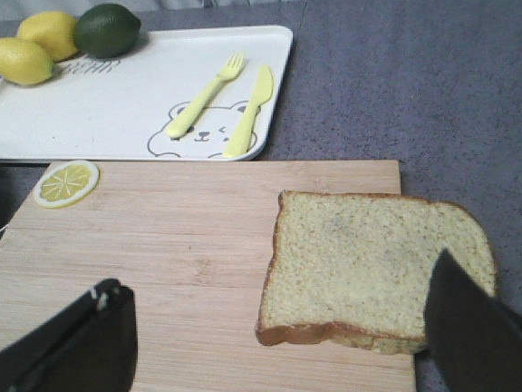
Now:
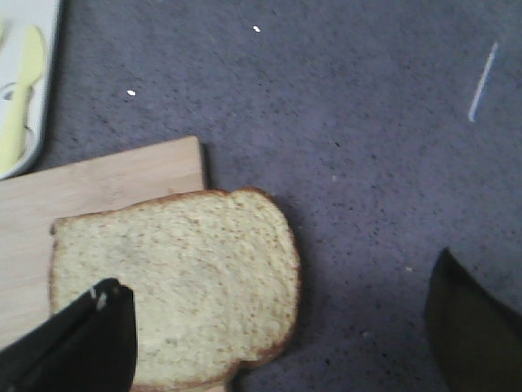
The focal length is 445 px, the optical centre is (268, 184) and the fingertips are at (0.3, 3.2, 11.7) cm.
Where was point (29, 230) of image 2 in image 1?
[253, 199]
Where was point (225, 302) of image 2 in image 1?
[425, 283]
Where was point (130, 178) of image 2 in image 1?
[338, 180]
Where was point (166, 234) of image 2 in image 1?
[373, 220]
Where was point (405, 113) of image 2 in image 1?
out of view
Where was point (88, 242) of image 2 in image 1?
[307, 212]
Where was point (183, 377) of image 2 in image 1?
[384, 329]
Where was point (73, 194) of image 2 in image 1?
[291, 181]
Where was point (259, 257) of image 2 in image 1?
[458, 257]
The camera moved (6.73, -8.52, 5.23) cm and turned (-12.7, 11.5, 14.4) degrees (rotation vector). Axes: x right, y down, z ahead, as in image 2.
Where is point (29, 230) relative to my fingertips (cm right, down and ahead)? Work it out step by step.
Match in image 1: (253, 199)
Lens distortion: small
Corrected for the turn = (253, 199) rotated by (12.7, -11.5, -14.4) degrees = (153, 114)
Disparity in x = 153 − 29 = 124 px
Pixels from centre = 153 − 268 = -115 px
Depth = (focal length × move right − pixels from centre × move ahead) ÷ disparity = (445 × 6.73 − (-115) × 5.23) ÷ 124 = (2994.85 − (-601.45)) ÷ 124 = 3596.3 ÷ 124 = 29.0 cm
Right of the camera ≈ -15.4 cm
Down from the camera ≈ 3.0 cm
Offset = (right, down, depth) − fingertips = (-15.4, 3.0, 29.0) − (0.3, 3.2, 11.7) = (-15.7, -0.2, 17.3) cm
Between the fingers? no
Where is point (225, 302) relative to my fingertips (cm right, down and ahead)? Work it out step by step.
Match in image 1: (425, 283)
Lens distortion: small
Corrected for the turn = (425, 283) rotated by (12.7, -11.5, -14.4) degrees = (335, 153)
Disparity in y = 153 − 302 = -149 px
Pixels from centre = 153 − 184 = -31 px
Depth = (focal length × move down − pixels from centre × move ahead) ÷ disparity = (445 × (-8.52) − (-31) × 5.23) ÷ (-149) = (-3791.4 − (-162.13)) ÷ (-149) = -3629.27 ÷ (-149) = 24.4 cm
Right of the camera = (x − centre x) × depth ÷ focal length = (225 − 268) × 24.4 ÷ 445 = -2.4 cm
Down from the camera = (y − centre y) × depth ÷ focal length = (302 − 184) × 24.4 ÷ 445 = 6.5 cm
Offset = (right, down, depth) − fingertips = (-2.4, 6.5, 24.4) − (0.3, 3.2, 11.7) = (-2.7, 3.3, 12.7) cm
Between the fingers? no
